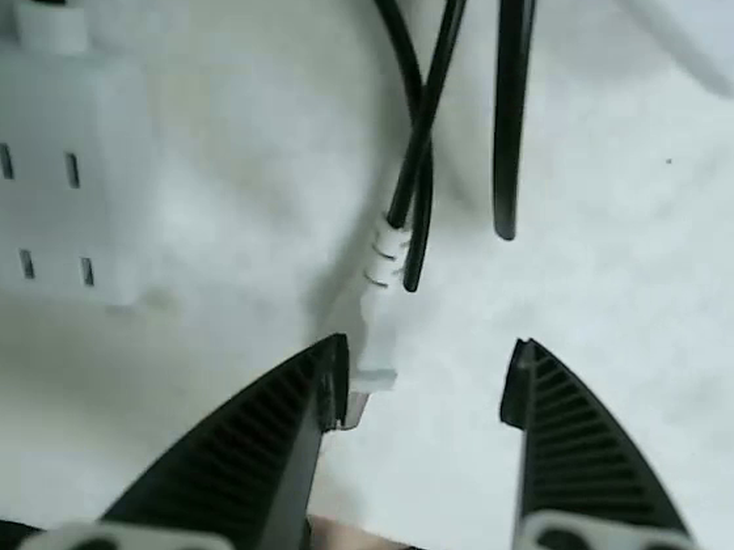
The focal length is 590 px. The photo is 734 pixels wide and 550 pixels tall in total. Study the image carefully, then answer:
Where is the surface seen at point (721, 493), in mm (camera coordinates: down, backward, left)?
(67, -183, -109)

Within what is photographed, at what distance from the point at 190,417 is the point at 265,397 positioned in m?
0.079

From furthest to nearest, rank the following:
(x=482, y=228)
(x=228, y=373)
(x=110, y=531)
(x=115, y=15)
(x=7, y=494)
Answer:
(x=7, y=494)
(x=228, y=373)
(x=482, y=228)
(x=115, y=15)
(x=110, y=531)

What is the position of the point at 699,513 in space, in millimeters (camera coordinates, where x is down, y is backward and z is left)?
(76, -189, -105)

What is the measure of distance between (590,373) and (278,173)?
9.7 centimetres

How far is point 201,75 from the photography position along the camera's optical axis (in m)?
0.121

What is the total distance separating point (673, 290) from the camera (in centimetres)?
14.2

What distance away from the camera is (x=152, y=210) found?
0.136 m

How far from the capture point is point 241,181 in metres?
0.134

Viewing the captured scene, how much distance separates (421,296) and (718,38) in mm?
82

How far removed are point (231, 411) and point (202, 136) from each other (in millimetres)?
60

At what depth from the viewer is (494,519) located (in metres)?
0.199

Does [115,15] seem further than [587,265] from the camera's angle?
No

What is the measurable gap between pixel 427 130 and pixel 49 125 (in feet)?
0.229

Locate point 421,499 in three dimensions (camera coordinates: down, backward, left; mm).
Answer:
(73, -195, -18)

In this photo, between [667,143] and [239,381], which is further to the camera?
[239,381]

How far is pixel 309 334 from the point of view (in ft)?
0.520

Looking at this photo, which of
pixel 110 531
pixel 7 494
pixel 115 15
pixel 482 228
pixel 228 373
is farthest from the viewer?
pixel 7 494

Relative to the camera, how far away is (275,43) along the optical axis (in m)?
0.117

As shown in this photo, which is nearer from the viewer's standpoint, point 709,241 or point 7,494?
point 709,241

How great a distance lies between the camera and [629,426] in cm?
16.9

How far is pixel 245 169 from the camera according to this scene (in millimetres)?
132

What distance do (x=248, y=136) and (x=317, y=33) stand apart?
0.027 m
